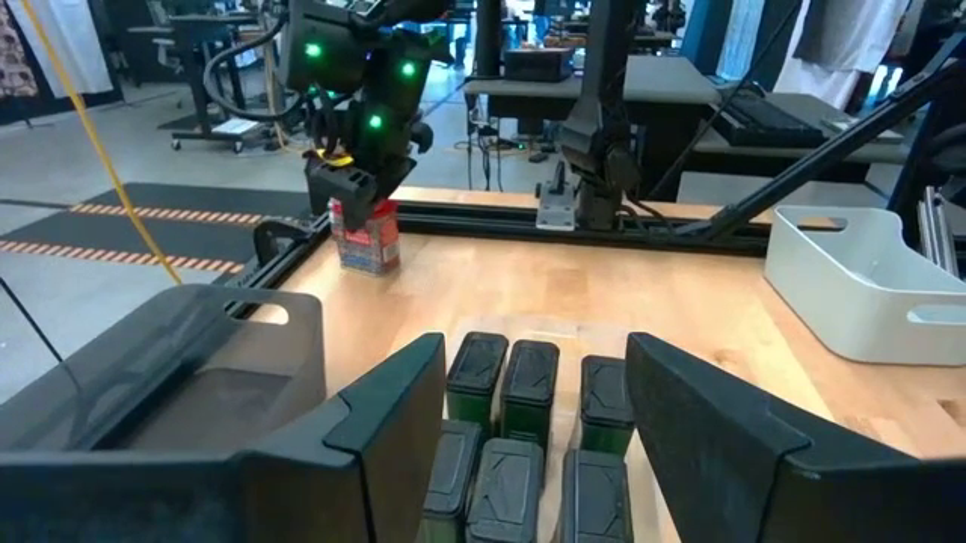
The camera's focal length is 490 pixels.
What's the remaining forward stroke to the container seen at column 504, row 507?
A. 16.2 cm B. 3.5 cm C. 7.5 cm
C
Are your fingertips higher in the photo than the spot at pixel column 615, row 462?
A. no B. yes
B
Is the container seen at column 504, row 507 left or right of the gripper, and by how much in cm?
0.2 cm to the left
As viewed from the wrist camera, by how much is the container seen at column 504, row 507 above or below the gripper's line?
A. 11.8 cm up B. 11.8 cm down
B
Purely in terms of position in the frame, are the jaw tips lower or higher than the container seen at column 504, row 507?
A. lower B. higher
B
